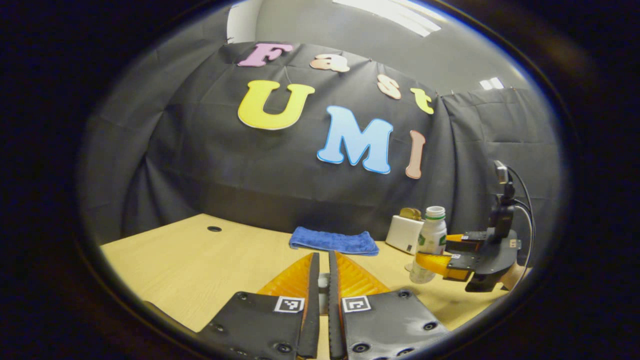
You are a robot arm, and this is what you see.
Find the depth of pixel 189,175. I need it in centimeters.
That's 56.1 cm.

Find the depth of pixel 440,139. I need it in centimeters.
That's 84.1 cm.

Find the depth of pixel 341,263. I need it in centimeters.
That's 11.0 cm.

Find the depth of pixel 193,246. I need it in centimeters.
That's 31.0 cm.

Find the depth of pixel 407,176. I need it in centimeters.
That's 77.5 cm.

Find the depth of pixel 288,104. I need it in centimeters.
That's 67.4 cm.

